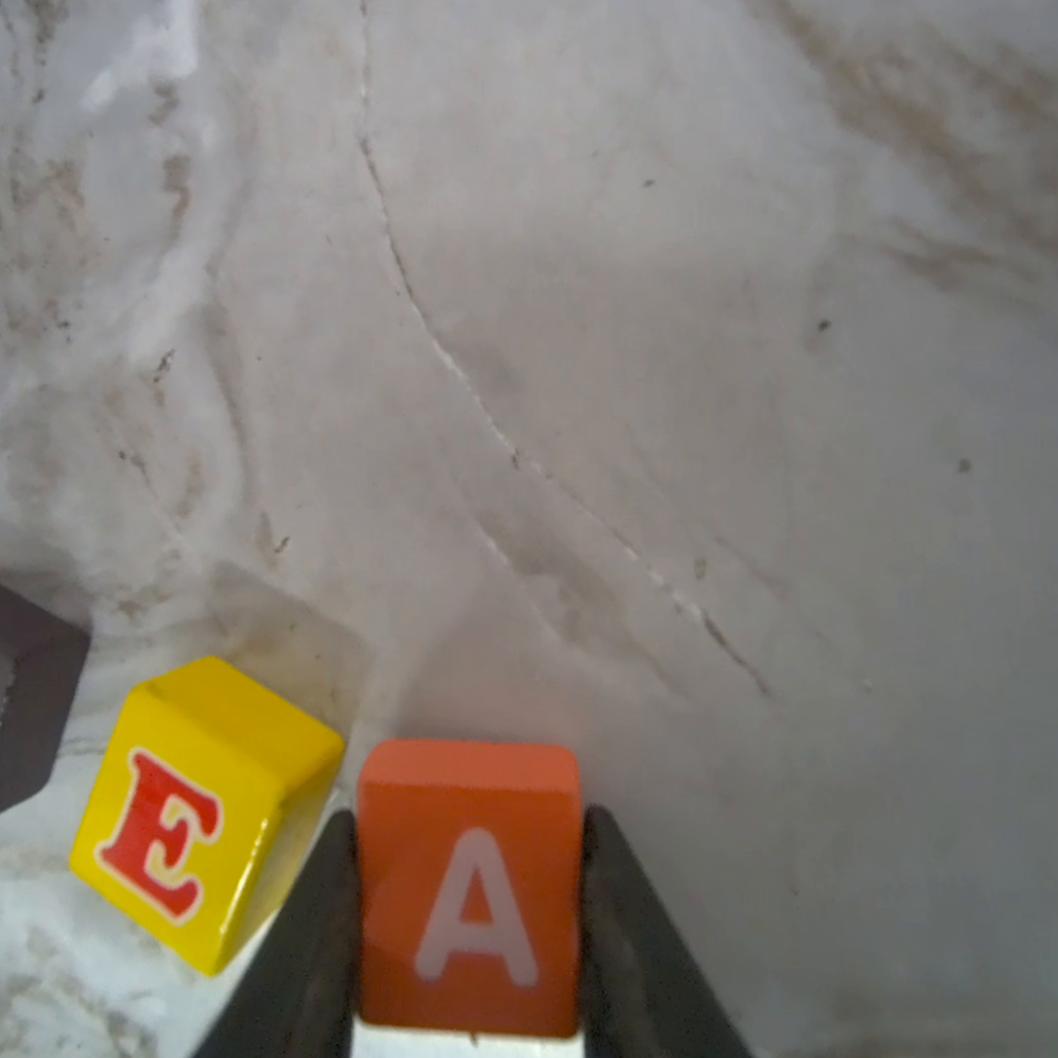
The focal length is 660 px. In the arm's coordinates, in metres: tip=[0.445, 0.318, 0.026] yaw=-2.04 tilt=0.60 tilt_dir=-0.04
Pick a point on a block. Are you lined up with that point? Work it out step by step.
Block: pixel (472, 895)
Going straight down, the gripper lands at: (474, 844)
Offset right in the image ≈ 0.003 m
Offset up in the image ≈ -0.002 m
Image right, in the arm's axes = (cos(yaw), sin(yaw)) = (cos(-2.04), sin(-2.04)) = (-0.452, -0.892)
Image up, in the arm's axes = (-sin(yaw), cos(yaw)) = (0.892, -0.452)
Move = offset right × image right + offset up × image up = 0.003 × (-0.452, -0.892) + (-0.002) × (0.892, -0.452) = (-0.003, -0.002) m
Goal = tip + move = (0.445, 0.318) + (-0.003, -0.002) = (0.442, 0.316) m
Length of the move = √((-0.003)² + (-0.002)²) = 0.004 m
Lined up (within 0.02 m)? 0.004 < 0.02, so yes
